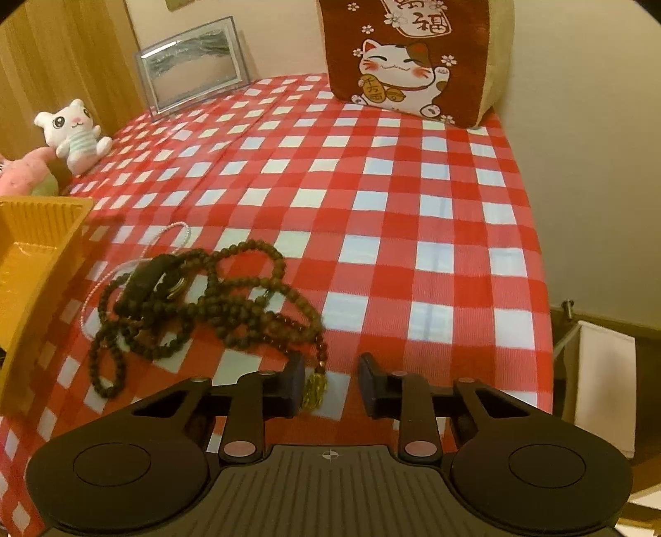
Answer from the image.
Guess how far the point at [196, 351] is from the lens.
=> It's about 0.19 metres away.
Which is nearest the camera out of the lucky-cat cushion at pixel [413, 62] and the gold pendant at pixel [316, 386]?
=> Going with the gold pendant.
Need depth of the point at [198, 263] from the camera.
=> Depth: 0.24 metres.
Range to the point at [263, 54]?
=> Close to 0.51 metres.
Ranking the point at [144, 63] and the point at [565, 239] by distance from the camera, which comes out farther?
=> That's the point at [565, 239].
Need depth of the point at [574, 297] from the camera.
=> 0.79 metres or so.
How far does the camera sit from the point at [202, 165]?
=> It's about 0.35 metres away.
